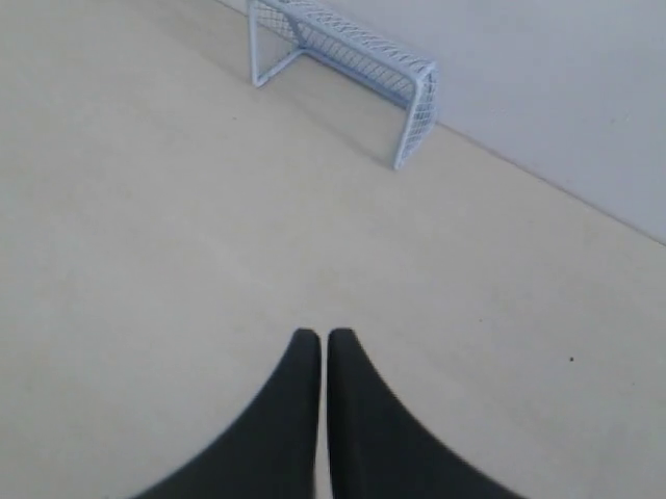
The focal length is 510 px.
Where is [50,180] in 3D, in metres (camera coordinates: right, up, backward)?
(-0.277, 0.047, -0.511)

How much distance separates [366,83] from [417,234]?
0.209m

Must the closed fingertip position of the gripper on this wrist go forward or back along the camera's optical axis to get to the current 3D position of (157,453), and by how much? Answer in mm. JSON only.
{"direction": "forward", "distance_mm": 267}

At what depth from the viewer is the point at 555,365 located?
445 millimetres

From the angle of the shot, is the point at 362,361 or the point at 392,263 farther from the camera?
the point at 392,263

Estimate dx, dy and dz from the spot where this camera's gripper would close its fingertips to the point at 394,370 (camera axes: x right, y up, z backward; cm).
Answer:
(5.4, -8.8, -31.2)

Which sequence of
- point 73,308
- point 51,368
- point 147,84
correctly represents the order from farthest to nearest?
point 147,84 → point 73,308 → point 51,368

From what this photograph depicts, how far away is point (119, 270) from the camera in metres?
0.464

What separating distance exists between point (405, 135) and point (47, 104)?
389 mm

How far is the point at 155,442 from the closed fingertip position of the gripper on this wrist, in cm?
32.8

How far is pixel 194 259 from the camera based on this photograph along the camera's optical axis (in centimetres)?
47.6

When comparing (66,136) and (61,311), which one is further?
(66,136)

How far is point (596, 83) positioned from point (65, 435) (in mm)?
513

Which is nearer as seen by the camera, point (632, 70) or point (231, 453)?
point (231, 453)

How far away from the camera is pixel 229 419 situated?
0.403 meters

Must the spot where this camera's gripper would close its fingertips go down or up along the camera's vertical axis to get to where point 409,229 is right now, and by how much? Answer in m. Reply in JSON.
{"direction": "up", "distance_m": 0.031}

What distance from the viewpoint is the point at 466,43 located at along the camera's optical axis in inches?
19.47

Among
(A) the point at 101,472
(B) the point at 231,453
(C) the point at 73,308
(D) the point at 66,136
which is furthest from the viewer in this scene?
(D) the point at 66,136

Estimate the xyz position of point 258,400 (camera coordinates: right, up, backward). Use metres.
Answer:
(-0.012, -0.028, -0.084)

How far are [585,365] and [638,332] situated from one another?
6.6 centimetres

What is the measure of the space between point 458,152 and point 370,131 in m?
0.100

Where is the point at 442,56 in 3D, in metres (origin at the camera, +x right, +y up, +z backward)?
(0.113, 0.174, -0.523)

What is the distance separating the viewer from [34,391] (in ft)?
1.326

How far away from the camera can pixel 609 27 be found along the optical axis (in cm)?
40.5

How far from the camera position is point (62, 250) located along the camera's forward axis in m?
0.471

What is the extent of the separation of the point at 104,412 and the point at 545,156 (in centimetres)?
47.0

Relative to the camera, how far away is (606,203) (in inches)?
20.76
